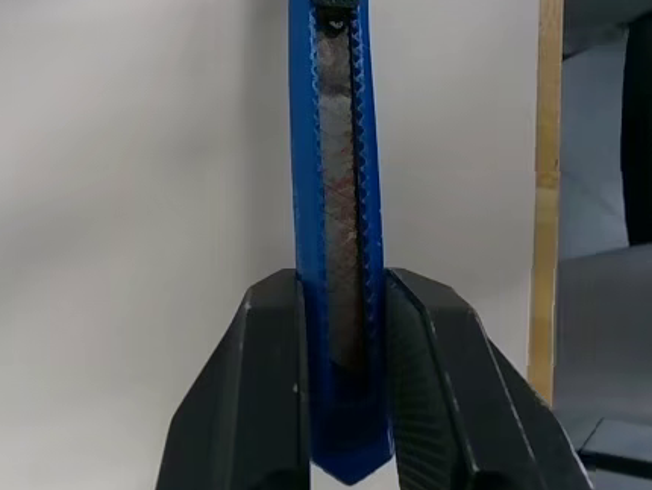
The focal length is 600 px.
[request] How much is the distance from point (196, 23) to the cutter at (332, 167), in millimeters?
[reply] 50 mm
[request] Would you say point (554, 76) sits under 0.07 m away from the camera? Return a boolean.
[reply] false
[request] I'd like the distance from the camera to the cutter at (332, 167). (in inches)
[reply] 4 in
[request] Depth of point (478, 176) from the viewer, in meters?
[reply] 0.12 m
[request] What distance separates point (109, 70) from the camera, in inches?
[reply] 5 in
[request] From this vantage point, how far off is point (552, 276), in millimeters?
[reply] 122 mm
